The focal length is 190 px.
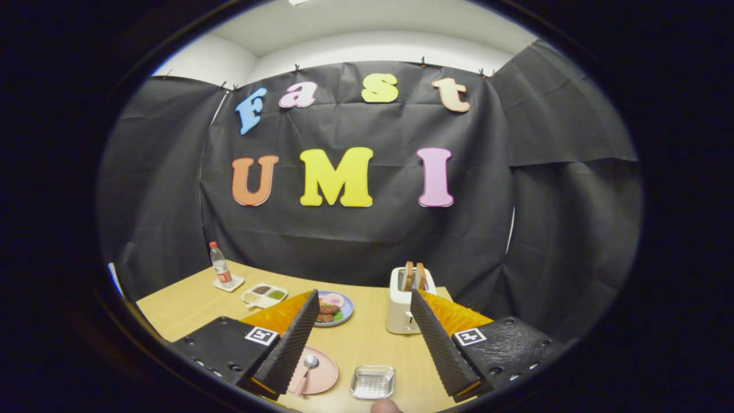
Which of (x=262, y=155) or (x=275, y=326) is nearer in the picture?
(x=275, y=326)

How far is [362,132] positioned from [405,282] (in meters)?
0.76

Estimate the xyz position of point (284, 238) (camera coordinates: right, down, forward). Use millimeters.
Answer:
(-436, 163, 832)

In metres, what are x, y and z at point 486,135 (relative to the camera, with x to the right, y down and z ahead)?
(0.605, -0.456, 0.759)

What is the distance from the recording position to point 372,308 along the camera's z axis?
550 mm

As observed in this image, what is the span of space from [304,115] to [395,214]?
0.77 metres

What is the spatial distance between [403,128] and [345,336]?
0.99 m

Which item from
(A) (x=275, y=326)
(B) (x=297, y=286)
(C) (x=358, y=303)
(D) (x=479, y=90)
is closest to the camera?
(A) (x=275, y=326)

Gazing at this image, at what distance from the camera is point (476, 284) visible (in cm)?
78.1

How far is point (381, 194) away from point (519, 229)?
2.306 feet

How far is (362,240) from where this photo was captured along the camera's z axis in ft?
2.70

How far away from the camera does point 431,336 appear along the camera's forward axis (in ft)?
0.27

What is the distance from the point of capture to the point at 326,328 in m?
0.43

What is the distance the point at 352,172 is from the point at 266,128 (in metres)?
0.62

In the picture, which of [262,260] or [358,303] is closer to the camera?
[358,303]

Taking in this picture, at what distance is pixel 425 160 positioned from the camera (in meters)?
0.80

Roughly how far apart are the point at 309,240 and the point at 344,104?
2.683 ft

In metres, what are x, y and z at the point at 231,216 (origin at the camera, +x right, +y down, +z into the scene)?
(-0.808, 0.042, 0.836)

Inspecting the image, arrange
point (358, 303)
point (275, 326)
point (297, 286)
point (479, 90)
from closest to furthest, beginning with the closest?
point (275, 326) → point (358, 303) → point (297, 286) → point (479, 90)

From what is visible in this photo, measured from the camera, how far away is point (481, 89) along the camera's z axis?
2.401ft

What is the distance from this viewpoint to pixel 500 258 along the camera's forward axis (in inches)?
29.15

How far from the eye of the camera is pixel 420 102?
0.80 m

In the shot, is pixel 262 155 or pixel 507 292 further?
pixel 262 155
